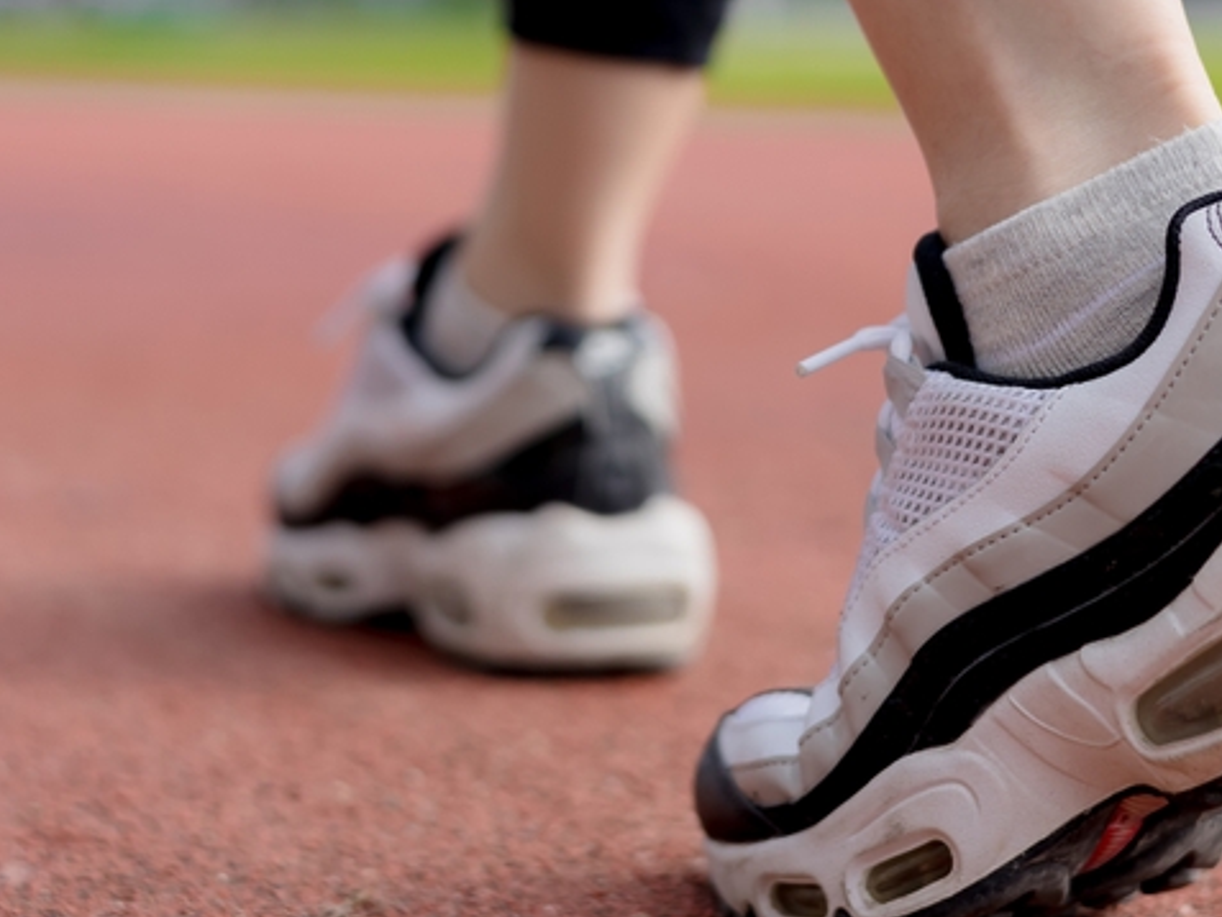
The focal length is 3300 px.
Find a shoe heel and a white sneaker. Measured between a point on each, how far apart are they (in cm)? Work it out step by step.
Shoe heel: at (570, 587), depth ≈ 124.0 cm
White sneaker: at (1164, 587), depth ≈ 82.6 cm
Gap in the image plane ≈ 15.5 cm
Depth gap = 124.0 − 82.6 = 41.4 cm
Total distance = √(gap in the image plane² + depth gap²) = √(15.5² + 41.4²) = 44.2 cm
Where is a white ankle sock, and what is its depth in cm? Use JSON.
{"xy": [1090, 257], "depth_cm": 85.2}
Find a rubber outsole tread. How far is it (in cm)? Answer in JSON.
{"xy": [1200, 810], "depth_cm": 84.6}
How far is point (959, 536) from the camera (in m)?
0.863
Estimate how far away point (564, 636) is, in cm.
125.0
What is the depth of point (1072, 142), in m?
0.853
